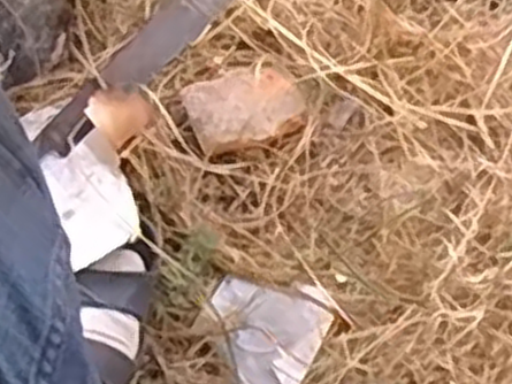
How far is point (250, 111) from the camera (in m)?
0.777
